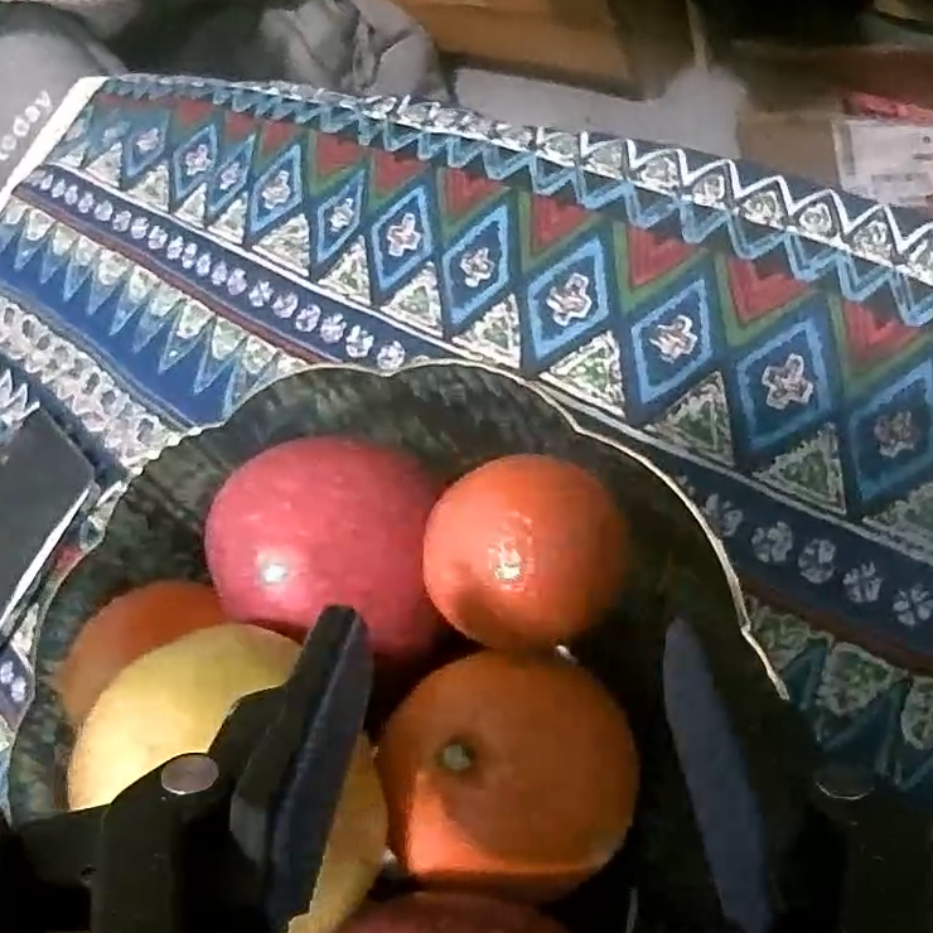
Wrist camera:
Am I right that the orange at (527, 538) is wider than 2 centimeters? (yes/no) Yes.
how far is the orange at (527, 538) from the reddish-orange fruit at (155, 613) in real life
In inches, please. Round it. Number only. 5
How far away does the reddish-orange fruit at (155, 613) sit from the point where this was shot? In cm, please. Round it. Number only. 20
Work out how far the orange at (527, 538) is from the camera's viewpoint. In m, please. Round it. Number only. 0.17
